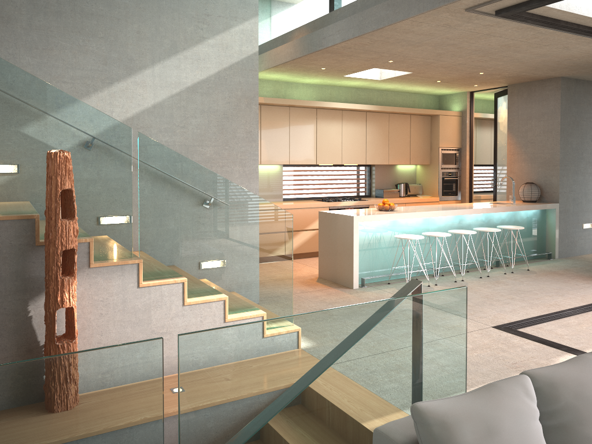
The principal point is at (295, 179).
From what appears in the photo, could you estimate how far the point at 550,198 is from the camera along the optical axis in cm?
843

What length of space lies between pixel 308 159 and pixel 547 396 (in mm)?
7056

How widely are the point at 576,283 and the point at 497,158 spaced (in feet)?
12.6

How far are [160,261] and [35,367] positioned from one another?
2.32m

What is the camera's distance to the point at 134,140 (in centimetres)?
492

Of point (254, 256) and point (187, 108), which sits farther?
point (187, 108)

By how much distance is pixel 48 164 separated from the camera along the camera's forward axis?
3.15 metres

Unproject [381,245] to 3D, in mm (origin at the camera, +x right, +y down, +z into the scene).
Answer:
(1125, 869, 6695)

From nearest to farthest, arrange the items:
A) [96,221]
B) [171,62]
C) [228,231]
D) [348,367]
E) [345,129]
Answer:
[348,367], [96,221], [228,231], [171,62], [345,129]

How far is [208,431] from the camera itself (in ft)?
5.59

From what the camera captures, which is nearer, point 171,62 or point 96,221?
point 96,221

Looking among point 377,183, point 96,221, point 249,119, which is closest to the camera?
point 96,221

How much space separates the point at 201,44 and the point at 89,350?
4186mm

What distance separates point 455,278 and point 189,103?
4.05m

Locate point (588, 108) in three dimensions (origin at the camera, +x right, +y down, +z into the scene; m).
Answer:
(4.96, -1.19, 8.65)

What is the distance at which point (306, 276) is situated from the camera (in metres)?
7.02

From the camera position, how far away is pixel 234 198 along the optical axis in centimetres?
402

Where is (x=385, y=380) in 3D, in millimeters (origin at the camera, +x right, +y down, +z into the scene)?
(364, 818, 2079)

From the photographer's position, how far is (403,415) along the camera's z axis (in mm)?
2135

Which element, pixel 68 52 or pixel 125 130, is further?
pixel 68 52

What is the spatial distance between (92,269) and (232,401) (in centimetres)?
205

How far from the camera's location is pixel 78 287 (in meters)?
3.39

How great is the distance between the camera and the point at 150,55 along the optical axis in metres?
4.98
